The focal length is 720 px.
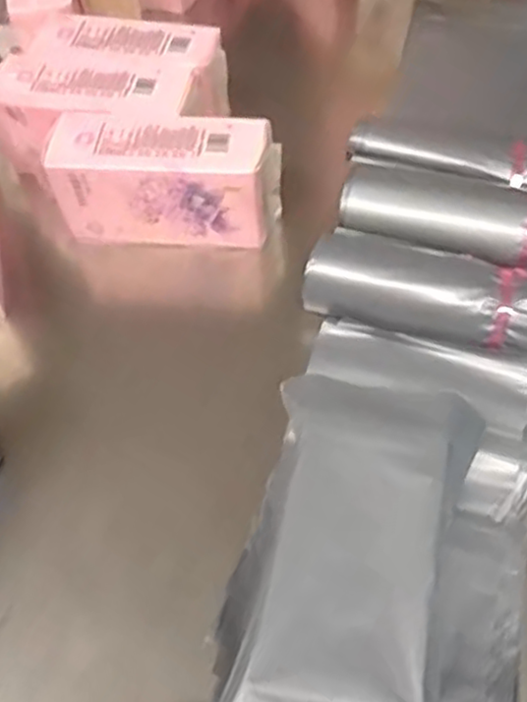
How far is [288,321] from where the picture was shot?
2.558 ft

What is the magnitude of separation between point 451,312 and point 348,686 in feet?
1.228

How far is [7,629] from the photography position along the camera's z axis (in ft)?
2.233

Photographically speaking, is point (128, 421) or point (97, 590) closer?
point (97, 590)

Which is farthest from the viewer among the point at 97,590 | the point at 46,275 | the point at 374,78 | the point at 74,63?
the point at 374,78

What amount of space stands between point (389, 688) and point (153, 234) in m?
0.558

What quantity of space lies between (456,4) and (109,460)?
0.889 meters

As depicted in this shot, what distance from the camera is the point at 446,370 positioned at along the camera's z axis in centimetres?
75.1

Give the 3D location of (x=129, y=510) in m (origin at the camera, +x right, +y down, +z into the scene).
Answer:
(-0.132, 0.157, 0.733)

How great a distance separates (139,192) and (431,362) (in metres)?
0.378

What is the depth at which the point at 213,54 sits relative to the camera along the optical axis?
88.8cm

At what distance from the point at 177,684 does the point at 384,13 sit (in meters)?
1.048

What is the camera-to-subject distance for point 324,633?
0.559 meters

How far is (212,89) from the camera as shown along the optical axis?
903 mm

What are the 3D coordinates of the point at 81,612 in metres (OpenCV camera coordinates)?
(-0.167, 0.238, 0.689)

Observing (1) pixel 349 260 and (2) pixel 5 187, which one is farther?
(2) pixel 5 187

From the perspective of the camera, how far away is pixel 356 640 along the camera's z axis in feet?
1.817

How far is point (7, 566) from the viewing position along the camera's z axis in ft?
2.329

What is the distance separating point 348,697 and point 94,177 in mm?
574

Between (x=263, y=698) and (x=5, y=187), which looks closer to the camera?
(x=263, y=698)

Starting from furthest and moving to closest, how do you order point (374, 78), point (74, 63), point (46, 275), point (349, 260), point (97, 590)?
1. point (374, 78)
2. point (46, 275)
3. point (74, 63)
4. point (349, 260)
5. point (97, 590)

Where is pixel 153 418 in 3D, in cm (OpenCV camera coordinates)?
(-11.5, 7.0, 77.4)

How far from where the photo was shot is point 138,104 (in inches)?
33.11
